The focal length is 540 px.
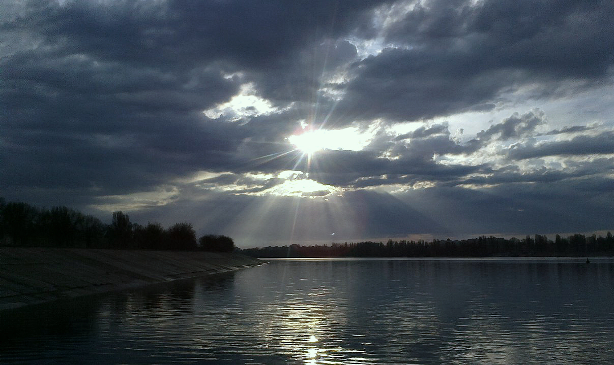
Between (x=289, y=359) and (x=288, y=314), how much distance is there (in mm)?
17675

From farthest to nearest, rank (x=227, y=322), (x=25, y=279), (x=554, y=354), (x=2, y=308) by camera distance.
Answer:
(x=25, y=279) > (x=2, y=308) > (x=227, y=322) > (x=554, y=354)

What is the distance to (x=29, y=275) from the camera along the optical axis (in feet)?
197

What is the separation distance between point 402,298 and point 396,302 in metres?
4.54

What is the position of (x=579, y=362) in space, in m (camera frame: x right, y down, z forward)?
(12.18, 8.04, 23.97)

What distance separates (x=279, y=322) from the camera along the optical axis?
37531 millimetres

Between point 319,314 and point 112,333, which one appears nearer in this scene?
point 112,333

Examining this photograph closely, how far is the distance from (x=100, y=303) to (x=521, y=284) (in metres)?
55.3

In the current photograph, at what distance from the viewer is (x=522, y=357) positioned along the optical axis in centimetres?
2495

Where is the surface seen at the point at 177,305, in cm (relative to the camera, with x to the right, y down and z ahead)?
(-1211, 1154, 5012)

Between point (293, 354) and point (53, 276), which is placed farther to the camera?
point (53, 276)

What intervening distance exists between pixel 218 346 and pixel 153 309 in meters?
21.2

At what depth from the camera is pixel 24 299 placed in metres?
51.3

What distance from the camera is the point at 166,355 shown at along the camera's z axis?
25.7 metres

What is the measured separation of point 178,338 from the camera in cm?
3084

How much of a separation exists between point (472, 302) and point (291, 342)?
2658 cm

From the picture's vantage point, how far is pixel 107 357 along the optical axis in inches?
1006

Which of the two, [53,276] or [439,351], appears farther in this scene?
[53,276]

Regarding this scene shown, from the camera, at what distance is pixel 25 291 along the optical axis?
53.6 meters

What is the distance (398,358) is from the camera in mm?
24859

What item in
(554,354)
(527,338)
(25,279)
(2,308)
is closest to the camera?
(554,354)

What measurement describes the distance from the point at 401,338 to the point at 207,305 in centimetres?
2522

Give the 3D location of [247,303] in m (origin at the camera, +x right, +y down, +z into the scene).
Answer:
(-5.77, 11.84, 52.50)
